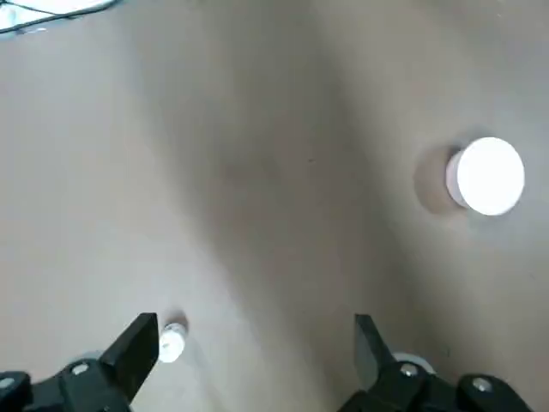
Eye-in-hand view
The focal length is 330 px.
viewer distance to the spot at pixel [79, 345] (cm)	45.3
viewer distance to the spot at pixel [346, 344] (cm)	52.6
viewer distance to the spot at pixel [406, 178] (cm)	54.0
